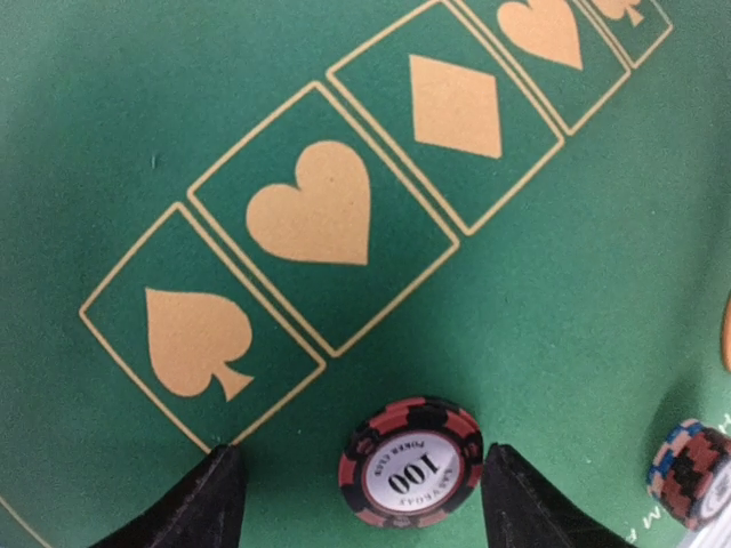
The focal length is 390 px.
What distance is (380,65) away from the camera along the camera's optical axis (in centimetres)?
9.0

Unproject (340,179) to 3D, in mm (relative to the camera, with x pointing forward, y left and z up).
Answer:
(92, 5, 21)

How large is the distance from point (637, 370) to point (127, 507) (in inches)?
6.87

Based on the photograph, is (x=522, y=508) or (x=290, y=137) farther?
(x=290, y=137)

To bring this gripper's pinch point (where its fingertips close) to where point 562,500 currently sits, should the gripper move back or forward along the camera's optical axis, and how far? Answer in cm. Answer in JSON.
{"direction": "back", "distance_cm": 3.2}

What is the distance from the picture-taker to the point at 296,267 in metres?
0.092

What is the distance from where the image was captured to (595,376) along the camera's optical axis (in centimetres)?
10.6

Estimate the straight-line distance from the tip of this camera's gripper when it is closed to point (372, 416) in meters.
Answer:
0.014

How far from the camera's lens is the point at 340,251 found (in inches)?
3.66

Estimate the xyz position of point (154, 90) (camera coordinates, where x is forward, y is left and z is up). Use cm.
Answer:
(8.4, 5.4, 4.6)

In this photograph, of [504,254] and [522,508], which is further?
[504,254]

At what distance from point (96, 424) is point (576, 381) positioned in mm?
144

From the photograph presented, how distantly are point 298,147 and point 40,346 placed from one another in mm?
93

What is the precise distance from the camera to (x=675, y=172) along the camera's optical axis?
0.343 feet

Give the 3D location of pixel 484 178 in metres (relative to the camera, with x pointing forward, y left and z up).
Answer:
(0.096, -0.032, 0.023)

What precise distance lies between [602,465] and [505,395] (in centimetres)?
5.9

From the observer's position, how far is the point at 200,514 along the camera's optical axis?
0.063 m

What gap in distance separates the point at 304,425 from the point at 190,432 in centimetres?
3.2

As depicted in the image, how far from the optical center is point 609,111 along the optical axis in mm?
99

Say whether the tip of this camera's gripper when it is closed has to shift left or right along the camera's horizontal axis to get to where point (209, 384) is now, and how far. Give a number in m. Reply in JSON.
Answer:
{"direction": "left", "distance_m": 0.039}

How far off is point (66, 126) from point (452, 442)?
0.444 ft

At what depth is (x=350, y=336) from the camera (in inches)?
3.74

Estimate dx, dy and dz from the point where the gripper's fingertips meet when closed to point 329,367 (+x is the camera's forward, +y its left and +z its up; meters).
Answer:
(0.001, 0.009, 0.027)

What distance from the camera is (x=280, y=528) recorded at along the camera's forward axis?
9.7 cm

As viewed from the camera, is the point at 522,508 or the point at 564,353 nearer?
the point at 522,508
